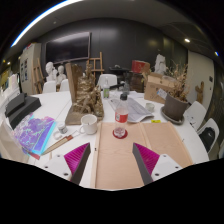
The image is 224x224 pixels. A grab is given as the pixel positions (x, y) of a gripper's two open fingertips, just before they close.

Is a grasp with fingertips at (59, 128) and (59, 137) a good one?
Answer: No

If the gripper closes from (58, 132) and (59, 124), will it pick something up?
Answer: Yes

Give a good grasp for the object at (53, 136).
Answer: [[56, 129], [68, 127]]

